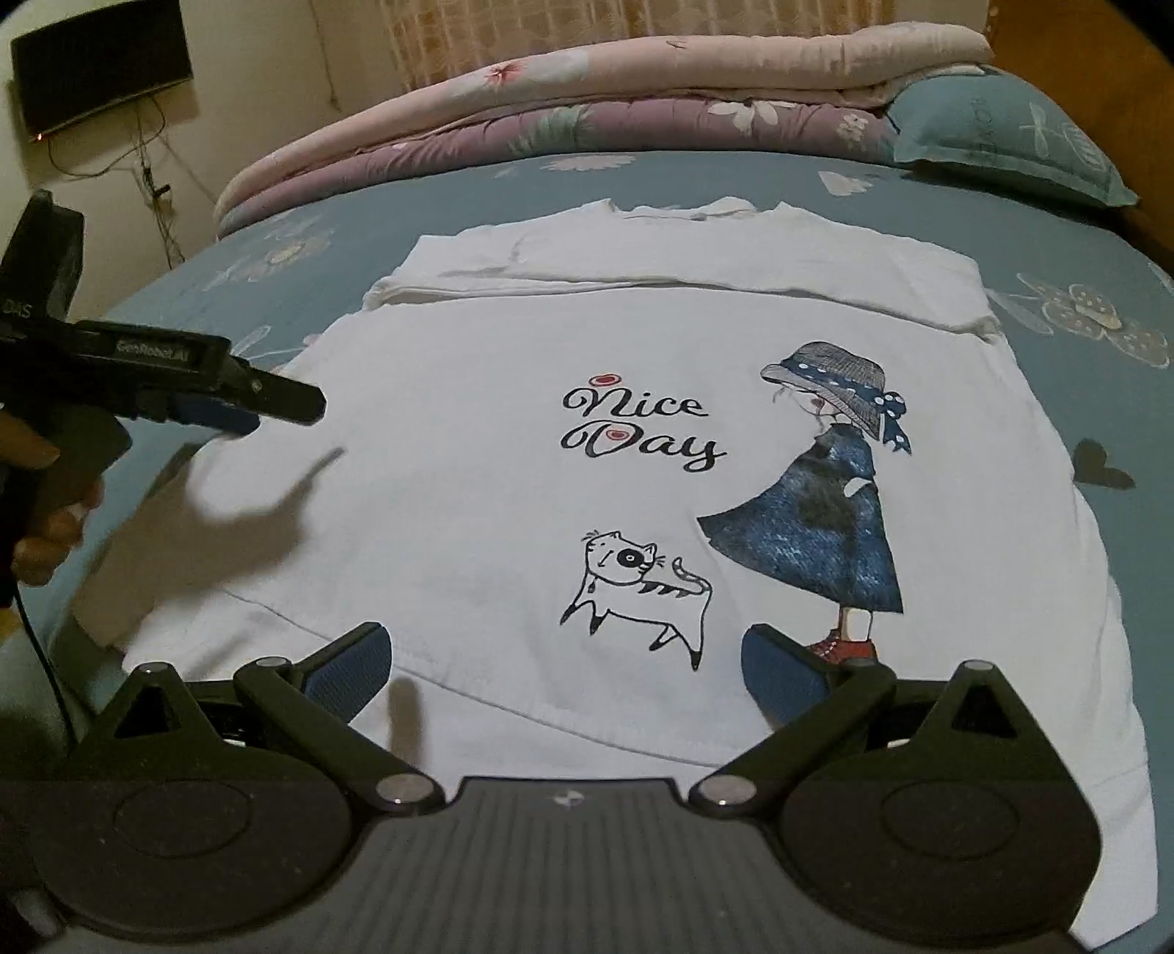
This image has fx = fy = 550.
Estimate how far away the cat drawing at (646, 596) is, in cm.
17.6
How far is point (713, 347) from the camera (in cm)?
26.5
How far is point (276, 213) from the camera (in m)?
1.098
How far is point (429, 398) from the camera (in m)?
0.271
